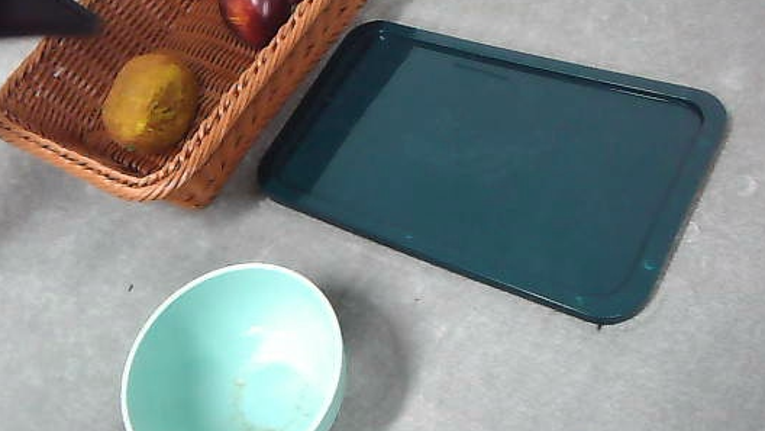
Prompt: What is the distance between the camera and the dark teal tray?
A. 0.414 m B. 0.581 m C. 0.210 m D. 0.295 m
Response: A

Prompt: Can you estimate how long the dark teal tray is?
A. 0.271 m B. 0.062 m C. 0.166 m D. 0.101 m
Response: A

